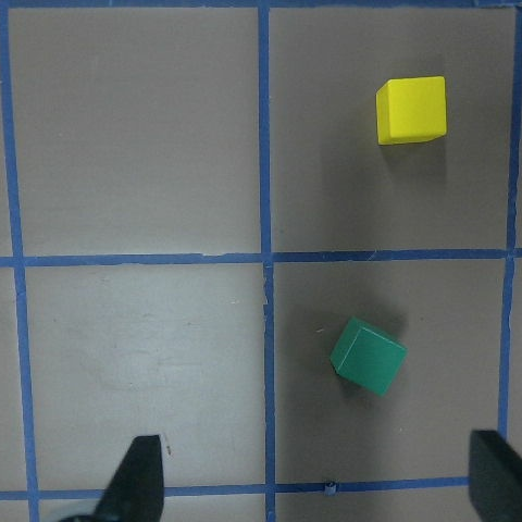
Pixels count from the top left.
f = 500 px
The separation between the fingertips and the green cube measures thirty-one centimetres.
